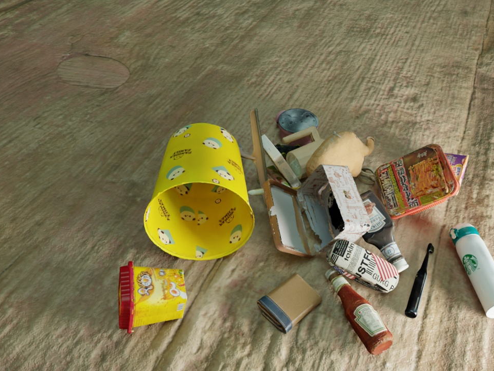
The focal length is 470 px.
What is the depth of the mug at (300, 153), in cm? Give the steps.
Edge pixels: (288, 135), (306, 176)
Real size ~ 12.1 cm
Size in the image = sqrt((306 - 288)**2 + (176 - 135)**2) = 45 px
Distance from the camera = focal length * real size / size in the image = 470 * 12.1 / 45 = 126.4 cm
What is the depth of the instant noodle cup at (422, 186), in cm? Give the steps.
Edge pixels: (381, 197), (451, 166)
Real size ~ 19.4 cm
Size in the image = sqrt((451 - 381)**2 + (197 - 166)**2) = 77 px
Distance from the camera = focal length * real size / size in the image = 470 * 19.4 / 77 = 118.4 cm
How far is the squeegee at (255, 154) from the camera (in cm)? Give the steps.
Edge pixels: (250, 111), (263, 188)
Real size ~ 20.4 cm
Size in the image = sqrt((263 - 250)**2 + (188 - 111)**2) = 78 px
Distance from the camera = focal length * real size / size in the image = 470 * 20.4 / 78 = 122.9 cm
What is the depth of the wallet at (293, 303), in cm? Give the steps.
Edge pixels: (268, 320), (308, 284)
Real size ~ 11.3 cm
Size in the image = sqrt((308 - 268)**2 + (320 - 284)**2) = 54 px
Distance from the camera = focal length * real size / size in the image = 470 * 11.3 / 54 = 98.4 cm
